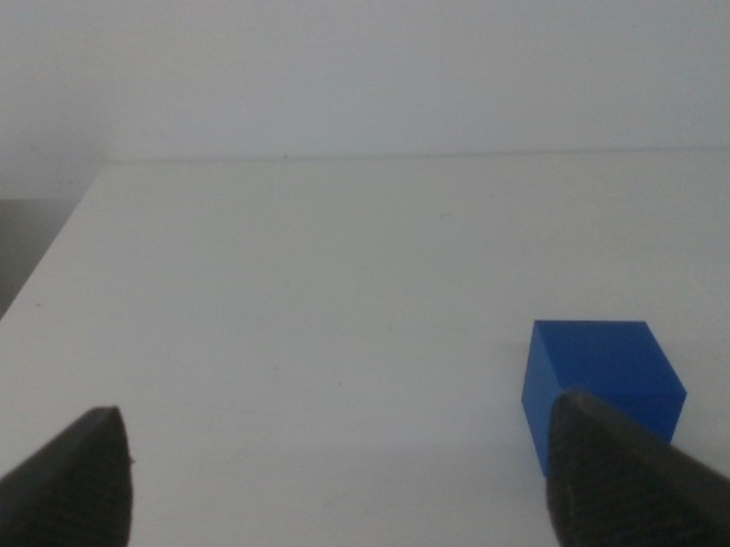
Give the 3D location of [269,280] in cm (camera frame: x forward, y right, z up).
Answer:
(46.0, -6.4, -0.5)

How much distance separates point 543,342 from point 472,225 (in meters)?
0.218

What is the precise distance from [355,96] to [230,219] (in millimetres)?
160

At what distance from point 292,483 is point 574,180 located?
15.13 inches

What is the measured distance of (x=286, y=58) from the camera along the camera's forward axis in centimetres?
57.8

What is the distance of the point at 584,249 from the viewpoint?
1.612ft

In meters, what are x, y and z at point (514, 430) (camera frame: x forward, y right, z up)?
(0.344, 0.073, -0.077)

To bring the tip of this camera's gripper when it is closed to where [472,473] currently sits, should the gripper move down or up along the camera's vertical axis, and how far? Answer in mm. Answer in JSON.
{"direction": "down", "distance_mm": 61}

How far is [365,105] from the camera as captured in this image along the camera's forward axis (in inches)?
23.72

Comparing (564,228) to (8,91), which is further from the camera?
(8,91)

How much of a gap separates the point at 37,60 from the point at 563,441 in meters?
0.590

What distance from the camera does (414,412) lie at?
354 millimetres

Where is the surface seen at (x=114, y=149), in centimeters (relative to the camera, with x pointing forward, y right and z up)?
(61.5, -22.7, 11.3)

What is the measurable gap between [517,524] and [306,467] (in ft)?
0.317

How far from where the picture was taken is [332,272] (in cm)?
46.8

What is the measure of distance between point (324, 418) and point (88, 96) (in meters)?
0.396

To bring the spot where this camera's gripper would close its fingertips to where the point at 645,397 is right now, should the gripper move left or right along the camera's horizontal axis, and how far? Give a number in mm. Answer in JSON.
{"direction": "right", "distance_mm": 117}

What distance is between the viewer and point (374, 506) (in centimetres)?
30.5

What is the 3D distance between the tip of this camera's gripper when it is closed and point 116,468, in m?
0.038

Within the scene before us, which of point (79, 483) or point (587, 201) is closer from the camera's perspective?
point (79, 483)

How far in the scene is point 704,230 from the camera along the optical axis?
513mm

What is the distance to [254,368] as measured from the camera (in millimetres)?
384

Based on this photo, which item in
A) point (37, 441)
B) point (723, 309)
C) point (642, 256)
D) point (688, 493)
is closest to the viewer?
point (688, 493)

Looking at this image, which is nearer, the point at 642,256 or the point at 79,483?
the point at 79,483

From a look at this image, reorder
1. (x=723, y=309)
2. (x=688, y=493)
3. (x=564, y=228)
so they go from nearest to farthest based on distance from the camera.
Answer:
(x=688, y=493) < (x=723, y=309) < (x=564, y=228)

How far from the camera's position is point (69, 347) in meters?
0.400

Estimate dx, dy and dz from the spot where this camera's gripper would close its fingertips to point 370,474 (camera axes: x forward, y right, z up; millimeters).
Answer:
(200, 6, -62)
